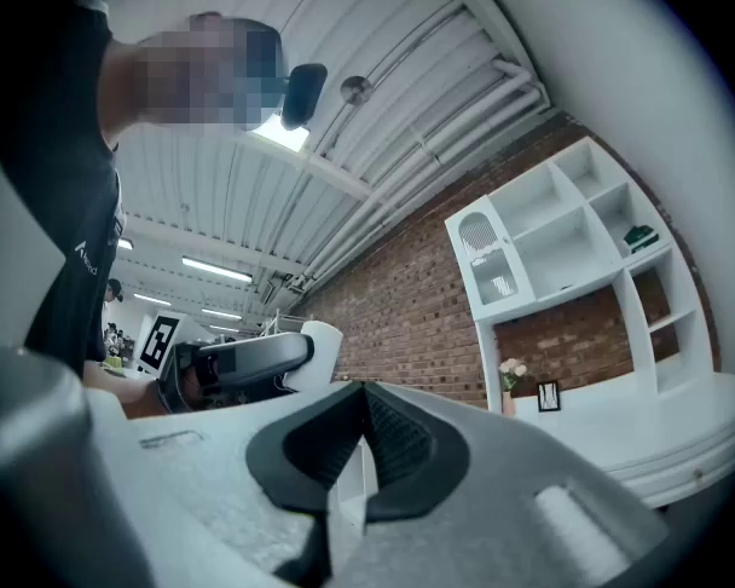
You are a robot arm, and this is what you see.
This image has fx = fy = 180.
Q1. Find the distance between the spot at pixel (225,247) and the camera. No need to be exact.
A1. 257 cm.

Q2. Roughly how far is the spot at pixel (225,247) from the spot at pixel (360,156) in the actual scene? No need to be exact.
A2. 264 cm.

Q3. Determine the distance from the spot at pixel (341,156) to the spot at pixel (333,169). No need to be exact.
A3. 19 cm.

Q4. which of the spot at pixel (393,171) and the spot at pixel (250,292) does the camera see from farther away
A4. The spot at pixel (250,292).

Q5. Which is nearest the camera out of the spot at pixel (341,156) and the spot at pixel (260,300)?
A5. The spot at pixel (341,156).

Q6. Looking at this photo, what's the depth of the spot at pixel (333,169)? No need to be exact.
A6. 158 cm.

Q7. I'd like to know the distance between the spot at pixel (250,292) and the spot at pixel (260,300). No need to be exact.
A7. 33 cm.

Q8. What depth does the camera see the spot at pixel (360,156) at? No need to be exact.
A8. 160 cm.

